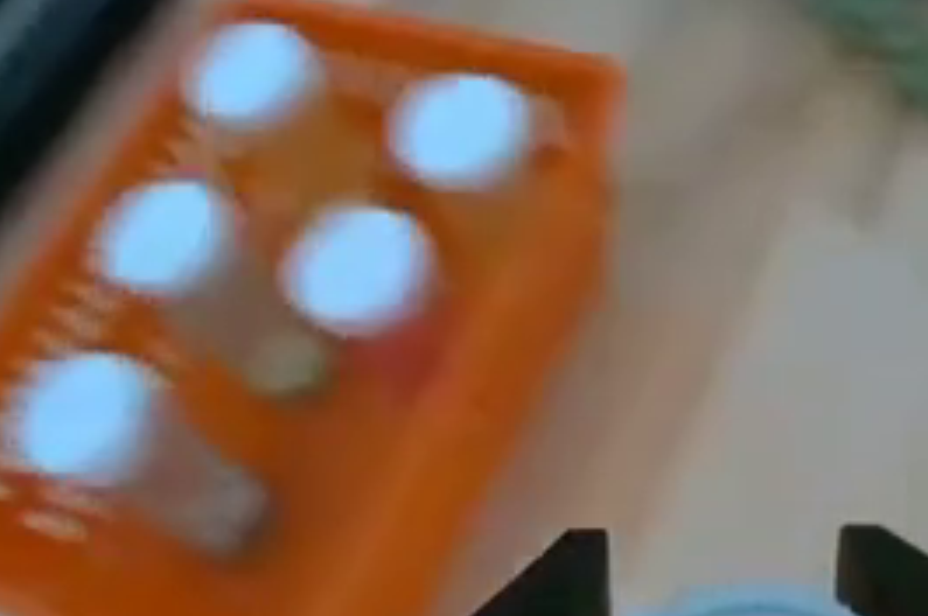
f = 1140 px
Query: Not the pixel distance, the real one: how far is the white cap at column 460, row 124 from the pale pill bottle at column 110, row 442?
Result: 9.2 cm
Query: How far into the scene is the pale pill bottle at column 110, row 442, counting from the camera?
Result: 21.4 cm
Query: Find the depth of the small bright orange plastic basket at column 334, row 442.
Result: 27.4 cm
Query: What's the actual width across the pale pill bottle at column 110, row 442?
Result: 2.2 cm
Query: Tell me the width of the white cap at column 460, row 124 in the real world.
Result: 3.0 cm
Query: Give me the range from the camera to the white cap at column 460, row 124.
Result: 23.1 cm
